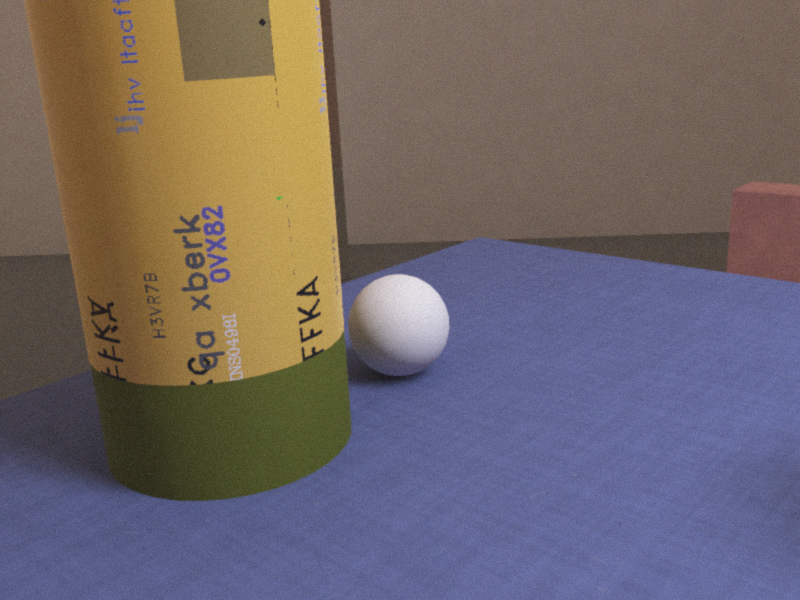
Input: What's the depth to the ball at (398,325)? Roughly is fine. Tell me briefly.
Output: Roughly 32 cm from the viewpoint.
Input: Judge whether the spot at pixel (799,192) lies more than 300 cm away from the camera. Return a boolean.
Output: false
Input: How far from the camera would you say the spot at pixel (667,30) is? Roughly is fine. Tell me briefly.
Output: Around 327 cm.
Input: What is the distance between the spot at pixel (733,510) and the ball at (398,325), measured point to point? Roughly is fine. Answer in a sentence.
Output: That's roughly 14 cm.
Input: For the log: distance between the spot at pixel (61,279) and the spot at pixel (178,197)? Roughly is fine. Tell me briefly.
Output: Best guess: 337 cm.
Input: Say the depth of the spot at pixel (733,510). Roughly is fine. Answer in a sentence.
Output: The camera is 24 cm from the spot at pixel (733,510).
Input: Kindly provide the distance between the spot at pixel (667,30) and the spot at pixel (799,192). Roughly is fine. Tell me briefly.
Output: Somewhere around 164 cm.
